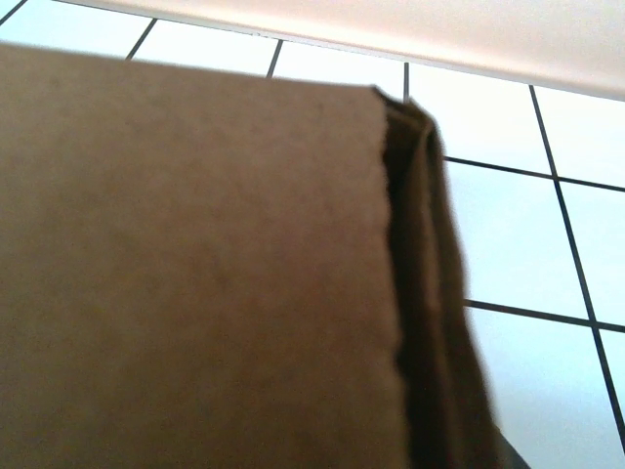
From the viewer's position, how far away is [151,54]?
0.906ft

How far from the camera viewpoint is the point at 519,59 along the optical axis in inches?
12.45

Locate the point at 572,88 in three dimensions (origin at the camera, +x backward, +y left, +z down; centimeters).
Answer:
(-30.8, -21.0, -12.1)

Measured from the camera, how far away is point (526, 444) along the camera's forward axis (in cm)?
16.3

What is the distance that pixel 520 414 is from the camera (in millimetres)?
169

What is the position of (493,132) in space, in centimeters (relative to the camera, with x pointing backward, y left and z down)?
(-26.7, -12.6, -7.4)

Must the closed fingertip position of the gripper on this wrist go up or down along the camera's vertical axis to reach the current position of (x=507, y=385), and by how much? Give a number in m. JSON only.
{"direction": "down", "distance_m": 0.033}

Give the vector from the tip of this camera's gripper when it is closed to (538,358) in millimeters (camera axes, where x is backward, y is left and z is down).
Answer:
(-91, -107, 23)

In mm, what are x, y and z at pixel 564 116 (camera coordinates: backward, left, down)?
(-284, -188, -91)

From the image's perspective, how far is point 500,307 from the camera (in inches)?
7.73

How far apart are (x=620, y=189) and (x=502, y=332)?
14.7 cm

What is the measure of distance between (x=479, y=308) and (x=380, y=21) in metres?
0.242

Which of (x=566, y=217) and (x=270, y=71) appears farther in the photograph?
(x=270, y=71)

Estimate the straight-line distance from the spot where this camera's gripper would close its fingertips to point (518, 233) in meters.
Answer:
0.179

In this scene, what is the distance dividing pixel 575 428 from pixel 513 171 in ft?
0.496

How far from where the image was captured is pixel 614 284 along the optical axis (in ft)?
0.690

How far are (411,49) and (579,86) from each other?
140 mm

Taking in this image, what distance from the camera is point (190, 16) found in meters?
0.309

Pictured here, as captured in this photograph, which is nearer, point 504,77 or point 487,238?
point 487,238

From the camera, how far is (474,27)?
306 millimetres

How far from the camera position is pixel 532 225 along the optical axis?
22.7 cm

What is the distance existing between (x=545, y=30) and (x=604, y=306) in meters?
0.225

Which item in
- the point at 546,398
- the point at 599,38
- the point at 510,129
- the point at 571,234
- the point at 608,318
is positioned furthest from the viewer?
the point at 599,38

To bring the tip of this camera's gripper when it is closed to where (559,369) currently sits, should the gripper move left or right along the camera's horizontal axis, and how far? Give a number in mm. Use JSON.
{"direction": "right", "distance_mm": 115}

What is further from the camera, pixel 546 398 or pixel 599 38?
pixel 599 38

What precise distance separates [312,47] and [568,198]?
212 millimetres

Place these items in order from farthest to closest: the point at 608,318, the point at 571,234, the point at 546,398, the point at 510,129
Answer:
1. the point at 510,129
2. the point at 571,234
3. the point at 608,318
4. the point at 546,398
